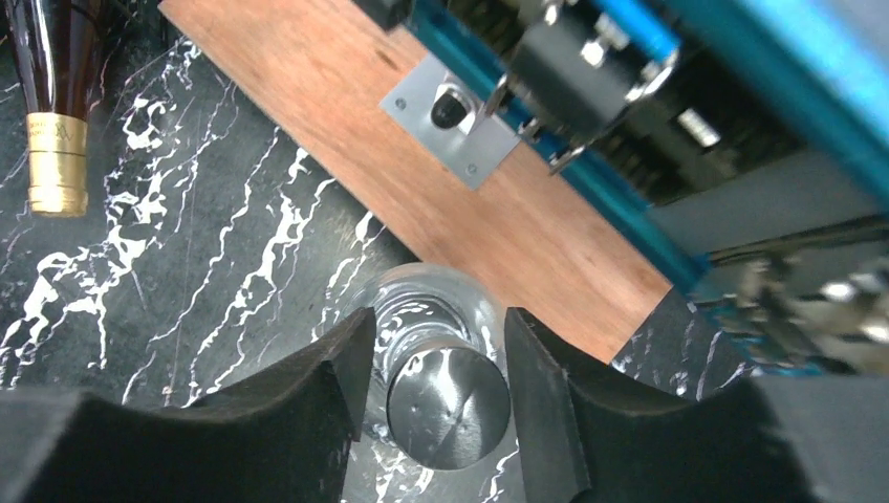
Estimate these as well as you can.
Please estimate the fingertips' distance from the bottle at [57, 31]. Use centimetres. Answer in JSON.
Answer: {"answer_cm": 32.9}
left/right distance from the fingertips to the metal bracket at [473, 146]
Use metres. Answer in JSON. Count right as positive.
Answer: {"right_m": 0.027}
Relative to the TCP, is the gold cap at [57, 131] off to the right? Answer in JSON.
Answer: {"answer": false}
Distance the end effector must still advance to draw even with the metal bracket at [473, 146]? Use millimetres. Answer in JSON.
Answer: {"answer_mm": 212}
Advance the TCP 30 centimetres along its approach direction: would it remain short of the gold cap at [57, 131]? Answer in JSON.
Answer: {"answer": false}
